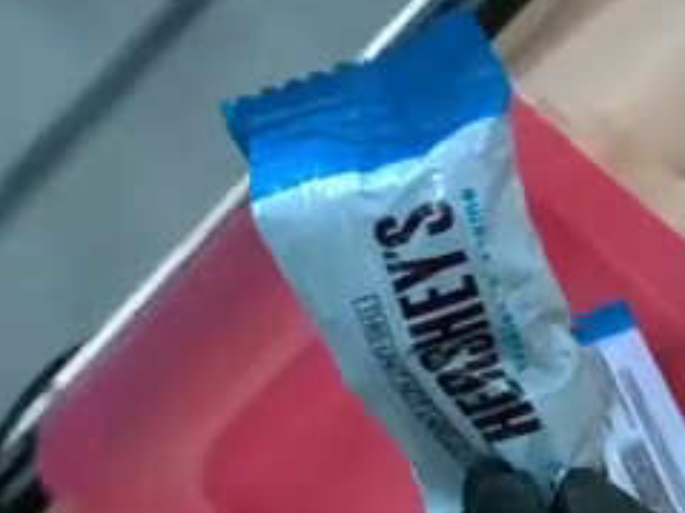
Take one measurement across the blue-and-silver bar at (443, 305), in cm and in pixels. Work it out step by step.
True size ≈ 4.6 cm
Opposite edges: (346, 64), (506, 460)
Size in pixels = sqrt((506 - 346)^2 + (460 - 64)^2) = 427 px
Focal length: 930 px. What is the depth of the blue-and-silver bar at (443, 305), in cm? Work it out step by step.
Distance from the camera = focal length * true size / size in pixels = 930 * 4.6 / 427 = 10.0 cm
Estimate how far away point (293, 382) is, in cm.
34.5
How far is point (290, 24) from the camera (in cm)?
151.4
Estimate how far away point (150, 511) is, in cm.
33.9
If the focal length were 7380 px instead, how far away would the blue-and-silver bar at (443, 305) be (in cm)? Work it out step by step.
Distance from the camera = focal length * true size / size in pixels = 7380 * 4.6 / 427 = 79.5 cm
